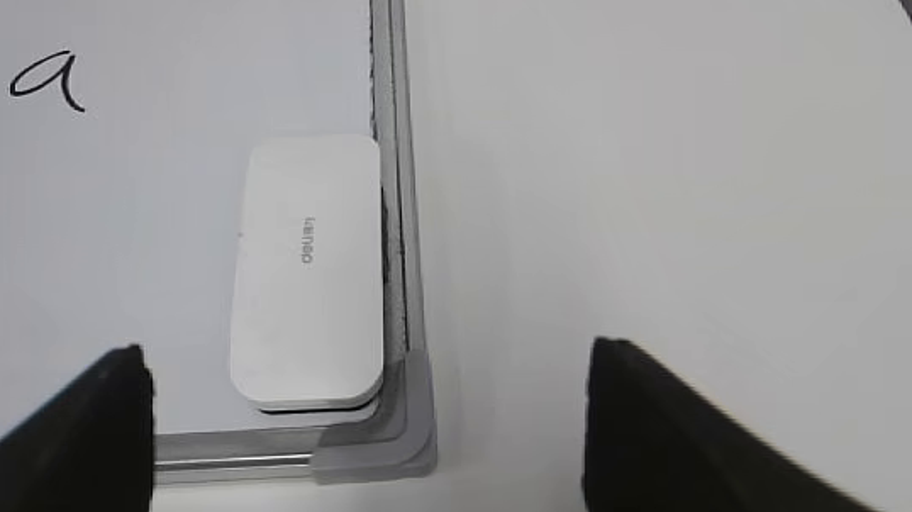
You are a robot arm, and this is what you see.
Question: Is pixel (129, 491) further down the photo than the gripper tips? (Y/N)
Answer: Y

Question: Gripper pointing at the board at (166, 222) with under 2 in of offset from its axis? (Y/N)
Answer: N

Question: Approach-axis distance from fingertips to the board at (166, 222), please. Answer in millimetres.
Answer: 265 mm

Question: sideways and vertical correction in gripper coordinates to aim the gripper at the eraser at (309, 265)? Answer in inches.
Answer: Left by 0.8 in, down by 3.4 in

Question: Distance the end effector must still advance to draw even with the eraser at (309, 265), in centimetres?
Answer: 21.4 cm

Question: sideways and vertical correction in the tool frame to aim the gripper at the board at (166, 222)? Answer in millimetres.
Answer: Left by 90 mm, down by 90 mm

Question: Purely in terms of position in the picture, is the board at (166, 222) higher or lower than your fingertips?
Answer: Higher

